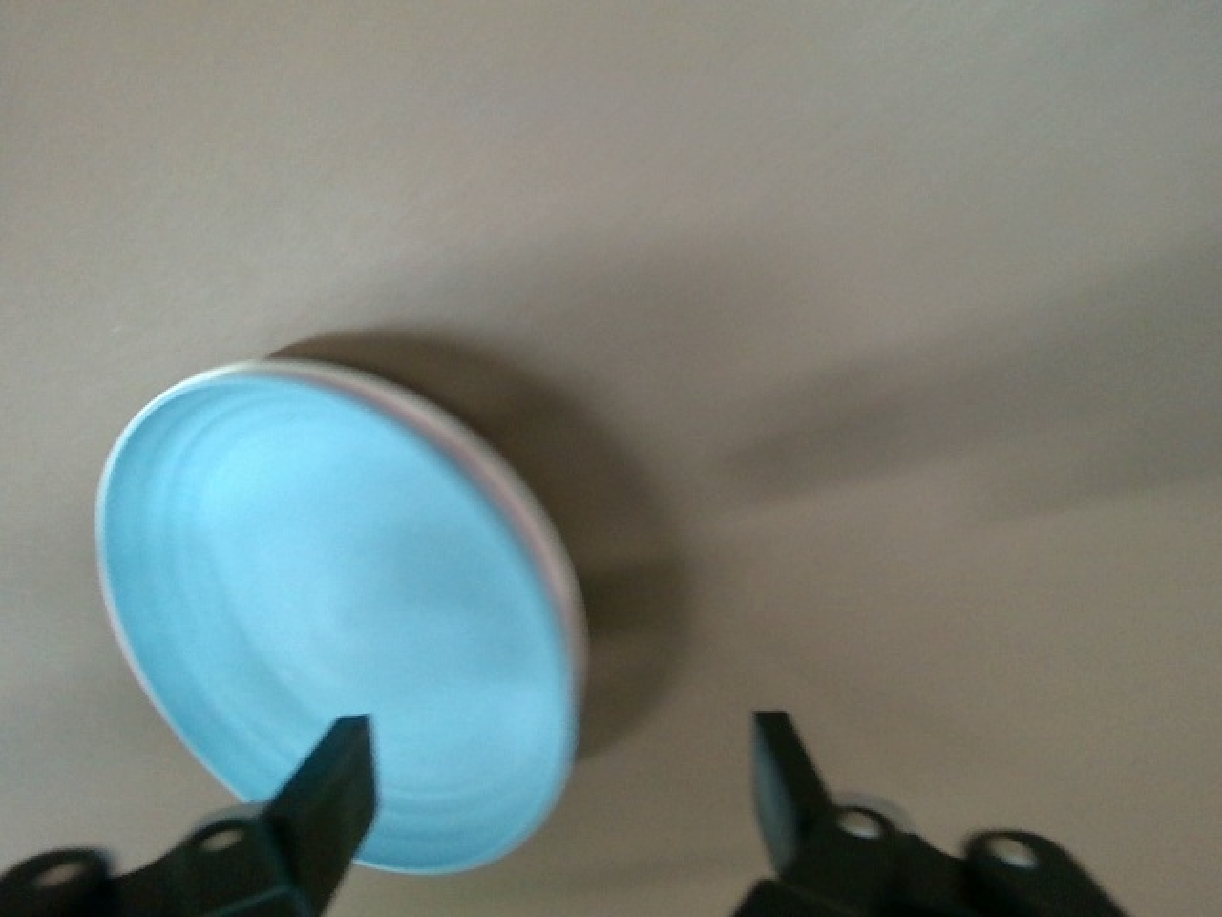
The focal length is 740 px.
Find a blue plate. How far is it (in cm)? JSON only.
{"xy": [319, 553], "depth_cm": 27.7}
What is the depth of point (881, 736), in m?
0.28
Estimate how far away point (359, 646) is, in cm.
28.8
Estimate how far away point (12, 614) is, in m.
0.36
